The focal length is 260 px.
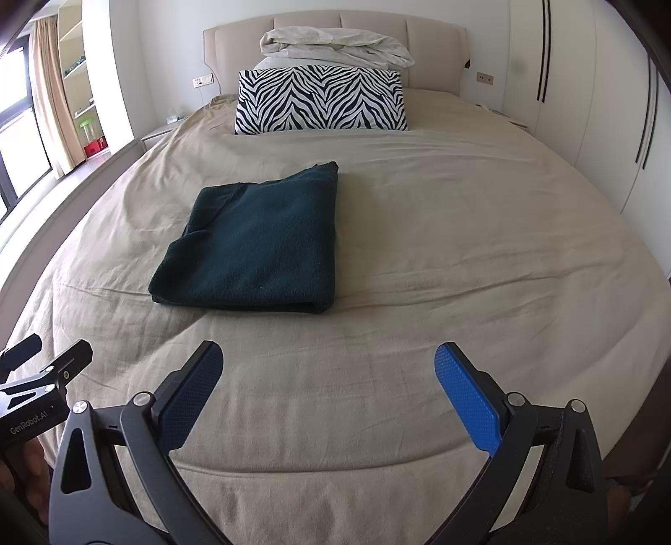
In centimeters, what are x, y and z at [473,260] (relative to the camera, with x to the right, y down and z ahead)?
(23.3, -1.8, 37.4)

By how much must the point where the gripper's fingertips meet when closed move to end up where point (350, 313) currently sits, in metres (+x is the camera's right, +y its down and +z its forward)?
(0.026, 0.015, 0.192)

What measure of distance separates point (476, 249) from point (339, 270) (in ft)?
0.779

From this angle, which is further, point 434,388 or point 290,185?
point 290,185

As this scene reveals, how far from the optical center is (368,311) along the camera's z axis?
1.057 ft

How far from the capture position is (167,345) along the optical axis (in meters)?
0.287

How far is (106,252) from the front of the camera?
1.358ft

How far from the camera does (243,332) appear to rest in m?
0.304

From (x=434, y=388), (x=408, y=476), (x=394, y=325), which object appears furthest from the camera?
(x=394, y=325)

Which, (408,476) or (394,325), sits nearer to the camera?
(408,476)

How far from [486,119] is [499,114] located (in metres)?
1.047

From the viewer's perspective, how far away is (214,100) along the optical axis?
1.443 m

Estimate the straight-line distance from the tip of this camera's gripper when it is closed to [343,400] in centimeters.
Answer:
15.4

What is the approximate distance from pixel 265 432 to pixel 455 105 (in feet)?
5.281

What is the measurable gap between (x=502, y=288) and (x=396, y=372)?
0.219 m

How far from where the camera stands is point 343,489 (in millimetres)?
183

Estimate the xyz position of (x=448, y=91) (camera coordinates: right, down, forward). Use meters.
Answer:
(0.937, -1.412, 1.516)

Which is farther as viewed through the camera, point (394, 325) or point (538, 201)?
point (538, 201)

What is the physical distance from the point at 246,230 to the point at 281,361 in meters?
0.245

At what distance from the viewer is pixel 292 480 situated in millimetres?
190

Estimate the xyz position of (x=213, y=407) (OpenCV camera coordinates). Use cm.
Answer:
(-12.6, 14.9, 23.8)

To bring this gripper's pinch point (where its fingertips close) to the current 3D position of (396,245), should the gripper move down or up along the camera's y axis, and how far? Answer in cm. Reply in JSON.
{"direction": "up", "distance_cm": 7.8}

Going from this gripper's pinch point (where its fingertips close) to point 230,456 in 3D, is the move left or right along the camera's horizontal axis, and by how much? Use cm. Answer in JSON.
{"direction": "left", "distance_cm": 10.1}

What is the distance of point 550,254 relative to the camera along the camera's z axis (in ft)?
1.208

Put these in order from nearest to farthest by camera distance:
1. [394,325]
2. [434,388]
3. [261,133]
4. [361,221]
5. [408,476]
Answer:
[408,476]
[434,388]
[394,325]
[361,221]
[261,133]

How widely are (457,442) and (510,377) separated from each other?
107mm

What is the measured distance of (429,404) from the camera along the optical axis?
0.784ft
